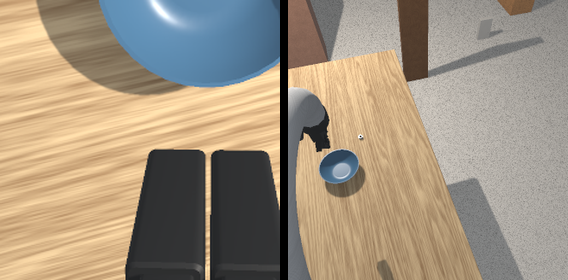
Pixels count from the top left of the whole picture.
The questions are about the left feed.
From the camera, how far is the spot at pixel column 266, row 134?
About 369mm.

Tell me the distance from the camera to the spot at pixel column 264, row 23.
About 315mm.

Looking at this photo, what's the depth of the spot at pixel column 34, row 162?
About 358mm.

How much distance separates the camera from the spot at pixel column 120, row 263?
About 403mm.

